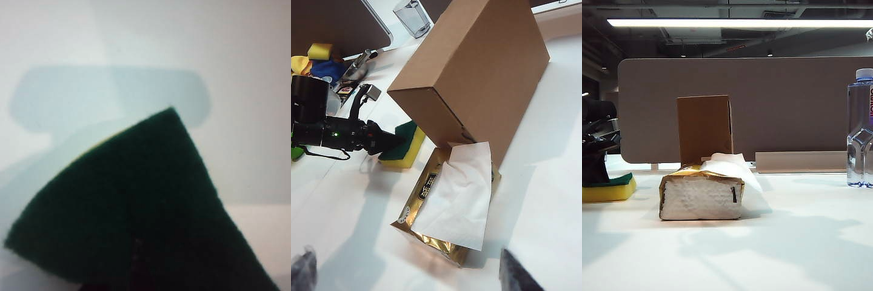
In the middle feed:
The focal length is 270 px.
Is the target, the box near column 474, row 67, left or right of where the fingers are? Right, as far as I can tell.
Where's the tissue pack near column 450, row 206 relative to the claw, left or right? From what I can see, right.
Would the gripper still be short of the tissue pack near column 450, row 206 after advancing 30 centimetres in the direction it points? No
